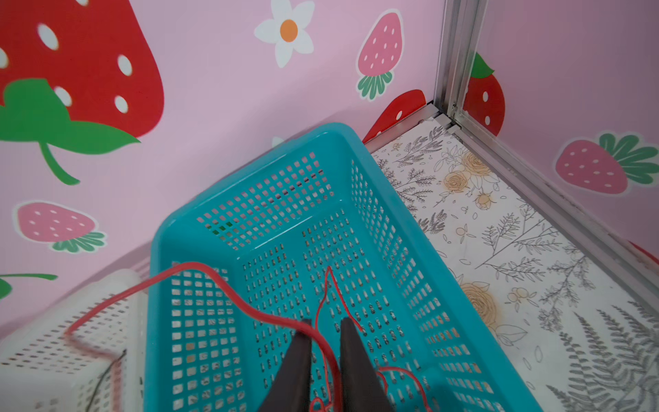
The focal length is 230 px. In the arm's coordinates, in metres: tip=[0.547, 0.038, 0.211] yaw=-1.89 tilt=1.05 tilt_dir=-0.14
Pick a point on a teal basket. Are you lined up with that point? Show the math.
Teal basket: pixel (392, 220)
Where the gripper would land if lowered straight down: (378, 348)
Error right in the picture ≈ 0.032 m
Error up in the picture ≈ 0.088 m
Picture right, in the arm's axes = (cos(yaw), sin(yaw)) = (cos(-1.89), sin(-1.89)) = (-0.314, -0.949)
Picture up, in the arm's axes = (-sin(yaw), cos(yaw)) = (0.949, -0.314)
Move = error right × picture right + error up × picture up = 0.032 × (-0.314, -0.949) + 0.088 × (0.949, -0.314) = (0.073, -0.058) m
Goal = tip + move = (0.547, 0.038) + (0.073, -0.058) = (0.620, -0.020) m
Distance to move = √(0.073² + (-0.058)²) = 0.093 m
Lined up (within 0.02 m)? 0.093 ≥ 0.02, so no
